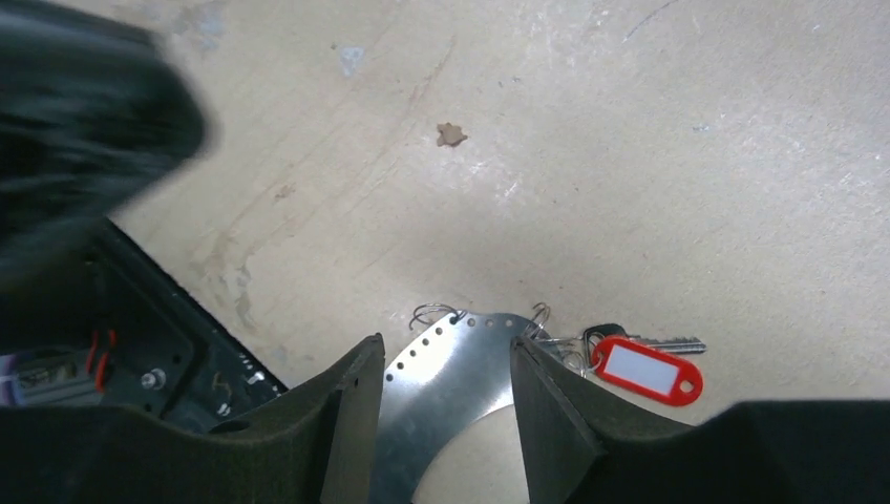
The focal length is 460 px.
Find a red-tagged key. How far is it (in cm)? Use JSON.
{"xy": [643, 370], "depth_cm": 20.8}
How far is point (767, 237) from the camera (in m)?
0.197
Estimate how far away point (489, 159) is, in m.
0.235
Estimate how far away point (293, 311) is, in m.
0.268
